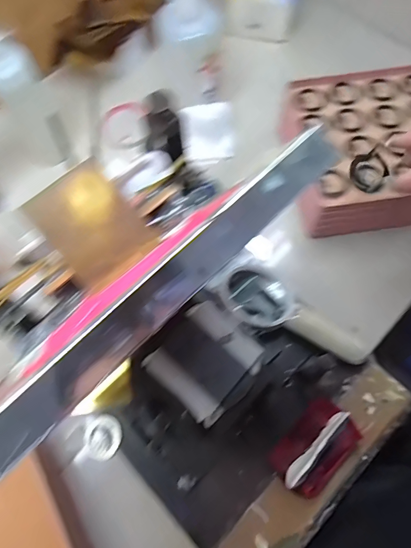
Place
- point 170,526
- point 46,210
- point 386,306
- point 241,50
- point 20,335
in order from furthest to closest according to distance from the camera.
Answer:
point 241,50, point 386,306, point 170,526, point 20,335, point 46,210

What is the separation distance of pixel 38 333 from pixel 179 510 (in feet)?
0.695

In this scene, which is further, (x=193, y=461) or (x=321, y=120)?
(x=321, y=120)

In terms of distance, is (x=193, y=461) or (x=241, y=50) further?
(x=241, y=50)

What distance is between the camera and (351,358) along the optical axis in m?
0.389

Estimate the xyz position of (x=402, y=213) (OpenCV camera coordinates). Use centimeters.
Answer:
(23.4, -7.1, 45.0)

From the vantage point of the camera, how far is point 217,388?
327 mm

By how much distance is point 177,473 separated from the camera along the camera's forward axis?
14.37 inches

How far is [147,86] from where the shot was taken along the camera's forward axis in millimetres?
563

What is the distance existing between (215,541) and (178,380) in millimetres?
159

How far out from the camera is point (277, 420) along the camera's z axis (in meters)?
0.382

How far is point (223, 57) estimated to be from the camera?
61.4 centimetres

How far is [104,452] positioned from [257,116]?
0.557 meters

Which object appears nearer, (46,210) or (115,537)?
(46,210)

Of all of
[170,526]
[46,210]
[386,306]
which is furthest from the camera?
[386,306]

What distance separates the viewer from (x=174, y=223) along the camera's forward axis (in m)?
0.308

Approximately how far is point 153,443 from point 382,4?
28.74 inches

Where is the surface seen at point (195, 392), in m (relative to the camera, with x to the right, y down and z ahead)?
(-0.009, 0.102, 0.327)

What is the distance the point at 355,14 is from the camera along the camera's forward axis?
1.997ft

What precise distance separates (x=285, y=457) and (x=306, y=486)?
30 mm

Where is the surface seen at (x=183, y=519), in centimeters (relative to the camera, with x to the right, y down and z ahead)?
(-2.1, 23.0, 35.5)

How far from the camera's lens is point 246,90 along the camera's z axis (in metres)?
0.634

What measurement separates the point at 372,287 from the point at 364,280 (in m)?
0.012
